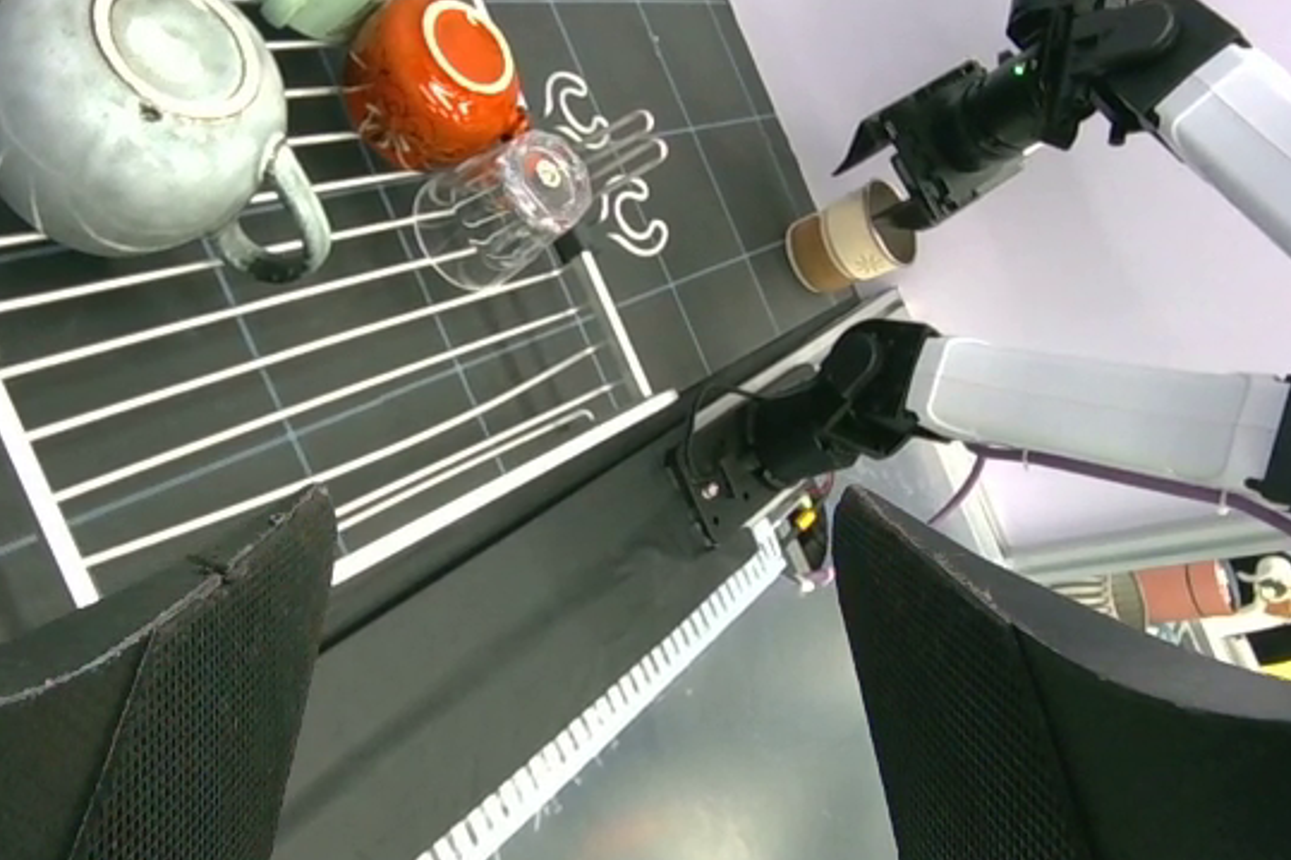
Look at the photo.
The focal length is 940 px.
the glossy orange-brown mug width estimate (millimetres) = 83
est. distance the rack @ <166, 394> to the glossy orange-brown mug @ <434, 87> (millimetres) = 179
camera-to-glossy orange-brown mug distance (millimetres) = 424
